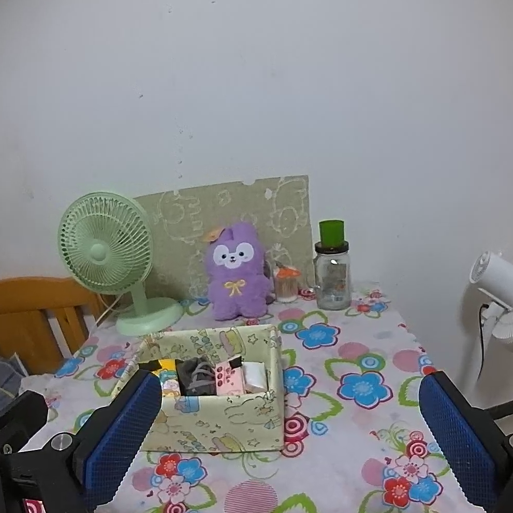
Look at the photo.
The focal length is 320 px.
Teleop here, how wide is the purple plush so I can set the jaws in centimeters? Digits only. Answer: 12.3
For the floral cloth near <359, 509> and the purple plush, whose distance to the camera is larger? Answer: purple plush
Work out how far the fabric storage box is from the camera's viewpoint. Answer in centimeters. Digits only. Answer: 32.1
